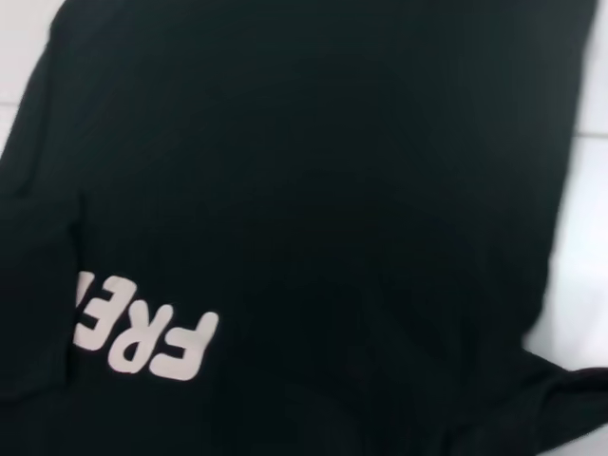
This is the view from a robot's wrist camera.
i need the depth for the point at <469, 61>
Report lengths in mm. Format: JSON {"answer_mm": 401}
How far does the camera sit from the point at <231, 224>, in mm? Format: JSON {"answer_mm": 403}
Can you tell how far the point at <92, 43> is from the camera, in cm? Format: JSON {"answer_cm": 58.7}
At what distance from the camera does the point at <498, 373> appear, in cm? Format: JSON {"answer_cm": 28.7}
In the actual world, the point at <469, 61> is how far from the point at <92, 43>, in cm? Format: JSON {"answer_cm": 38.6}
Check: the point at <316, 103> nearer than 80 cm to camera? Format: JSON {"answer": true}
